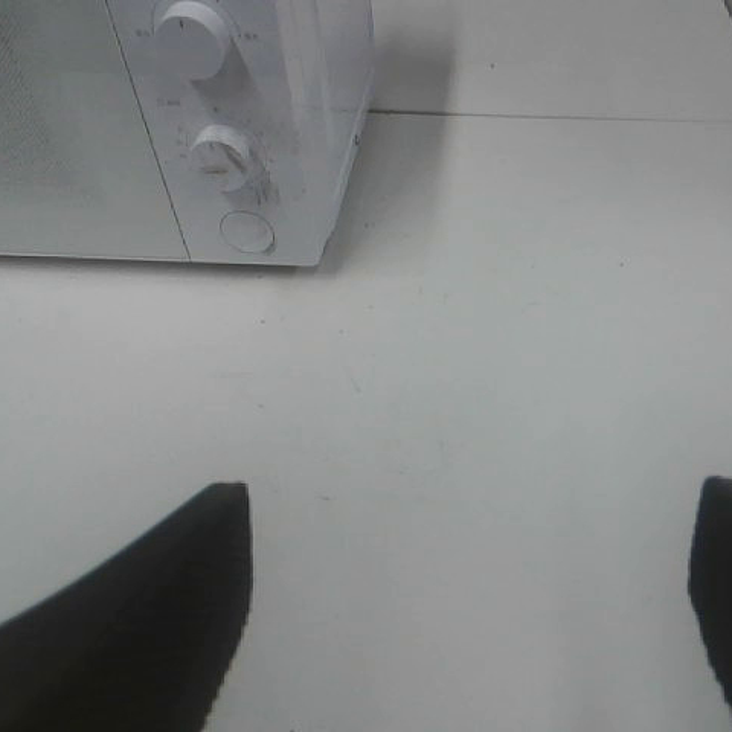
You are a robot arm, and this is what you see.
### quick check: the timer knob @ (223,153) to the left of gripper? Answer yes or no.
yes

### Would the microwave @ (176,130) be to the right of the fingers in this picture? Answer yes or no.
no

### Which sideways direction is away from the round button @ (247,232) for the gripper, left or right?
right

